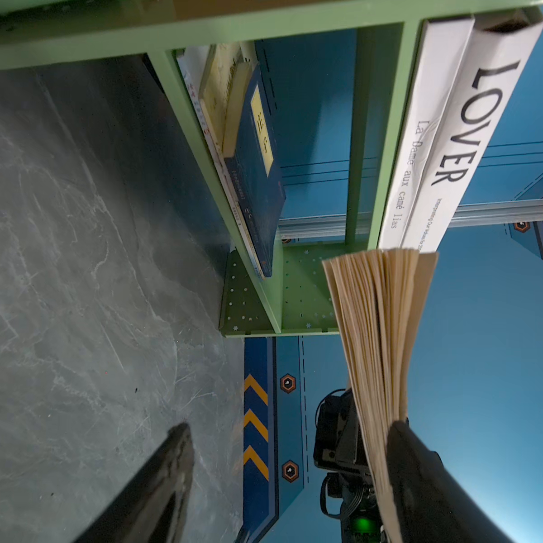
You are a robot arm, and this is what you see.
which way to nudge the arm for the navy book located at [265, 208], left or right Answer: left
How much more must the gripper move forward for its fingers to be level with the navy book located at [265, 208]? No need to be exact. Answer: roughly 30 cm
